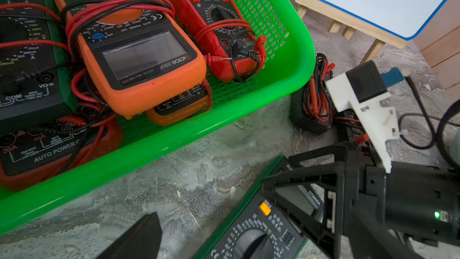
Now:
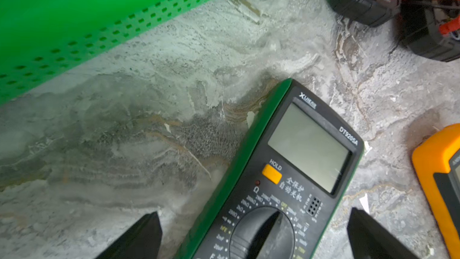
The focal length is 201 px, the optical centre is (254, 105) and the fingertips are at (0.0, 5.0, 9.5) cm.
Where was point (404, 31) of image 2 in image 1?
[338, 138]
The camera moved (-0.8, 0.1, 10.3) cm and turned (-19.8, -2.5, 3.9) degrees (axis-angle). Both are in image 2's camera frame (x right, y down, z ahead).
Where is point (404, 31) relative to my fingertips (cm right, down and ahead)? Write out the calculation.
Same point in image 1: (338, 138)
Lens distortion: small
Without the rotation = (338, 138) rotated by (19.8, 2.5, -3.9) degrees = (349, 62)
Disparity in x = 349 - 404 = -55 px
Pixels from centre = 349 - 254 = 95 px
Depth = (focal length × move right - pixels from centre × move ahead) / disparity = (201 × (-0.8) - 95 × 10.3) / (-55) = (-160.8 - 978.5) / (-55) = -1139.3 / (-55) = 20.7 cm
Right of the camera ≈ 15.5 cm
Down from the camera ≈ -7.2 cm
Offset = (right, down, depth) - fingertips = (15.5, -7.2, 20.7) - (0.0, 5.0, 9.5) = (15.5, -12.2, 11.2) cm
Between the fingers? no
